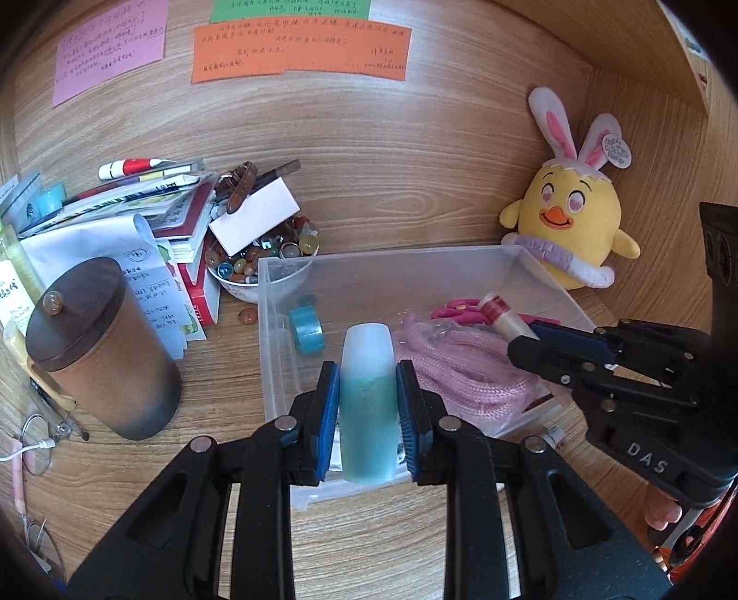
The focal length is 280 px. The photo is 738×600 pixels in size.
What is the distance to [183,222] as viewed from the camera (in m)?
0.160

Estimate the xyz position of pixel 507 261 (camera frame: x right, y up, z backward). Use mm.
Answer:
(146, 38, -270)

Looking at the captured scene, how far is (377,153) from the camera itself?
0.909ft

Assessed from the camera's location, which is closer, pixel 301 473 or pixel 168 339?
pixel 301 473

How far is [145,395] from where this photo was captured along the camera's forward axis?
0.445 ft

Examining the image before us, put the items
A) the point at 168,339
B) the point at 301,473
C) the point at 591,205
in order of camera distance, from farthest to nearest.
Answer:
1. the point at 591,205
2. the point at 168,339
3. the point at 301,473

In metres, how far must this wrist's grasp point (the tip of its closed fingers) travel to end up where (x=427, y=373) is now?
0.053

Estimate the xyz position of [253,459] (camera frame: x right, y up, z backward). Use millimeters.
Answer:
(-30, -42, -61)

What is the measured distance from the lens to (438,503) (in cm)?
15.0

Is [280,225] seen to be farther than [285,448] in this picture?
Yes

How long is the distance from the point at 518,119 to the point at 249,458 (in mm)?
423

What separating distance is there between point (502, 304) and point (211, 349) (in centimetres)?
23.2

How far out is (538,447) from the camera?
0.200 ft

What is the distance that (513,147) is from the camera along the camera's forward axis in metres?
0.311

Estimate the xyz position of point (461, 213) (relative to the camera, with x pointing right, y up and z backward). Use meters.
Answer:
(0.131, 0.118, -0.366)

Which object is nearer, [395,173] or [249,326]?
[249,326]

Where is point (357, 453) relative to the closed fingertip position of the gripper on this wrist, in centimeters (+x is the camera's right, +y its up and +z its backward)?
(-0.4, -2.5, 3.3)

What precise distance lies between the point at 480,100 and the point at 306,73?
20.1 cm

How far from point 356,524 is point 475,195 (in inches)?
15.36

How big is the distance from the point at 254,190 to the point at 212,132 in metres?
0.093

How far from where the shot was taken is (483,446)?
65 millimetres

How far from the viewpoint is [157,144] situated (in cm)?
18.6

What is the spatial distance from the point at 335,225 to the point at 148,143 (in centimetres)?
23.3

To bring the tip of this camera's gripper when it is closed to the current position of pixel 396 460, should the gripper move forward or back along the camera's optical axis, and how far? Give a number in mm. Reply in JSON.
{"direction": "back", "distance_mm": 33}

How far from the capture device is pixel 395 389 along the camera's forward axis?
0.110 meters

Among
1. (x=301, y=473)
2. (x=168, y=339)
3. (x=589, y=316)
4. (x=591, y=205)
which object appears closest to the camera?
(x=301, y=473)

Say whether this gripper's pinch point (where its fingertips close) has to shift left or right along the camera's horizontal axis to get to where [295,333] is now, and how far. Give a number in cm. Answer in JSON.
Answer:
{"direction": "left", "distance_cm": 5.4}
